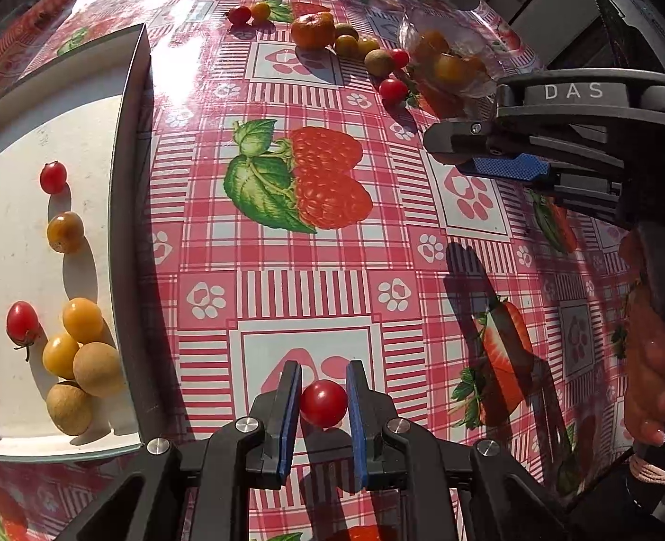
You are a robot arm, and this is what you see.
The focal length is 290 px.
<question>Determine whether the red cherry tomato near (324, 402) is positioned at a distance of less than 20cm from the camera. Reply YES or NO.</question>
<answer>YES</answer>
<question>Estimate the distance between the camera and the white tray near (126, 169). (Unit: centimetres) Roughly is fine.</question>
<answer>12</answer>
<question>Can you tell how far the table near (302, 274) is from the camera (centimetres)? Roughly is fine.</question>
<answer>15</answer>
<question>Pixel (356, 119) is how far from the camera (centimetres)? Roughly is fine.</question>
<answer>19</answer>
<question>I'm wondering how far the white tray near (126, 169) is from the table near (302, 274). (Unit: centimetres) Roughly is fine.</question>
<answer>11</answer>
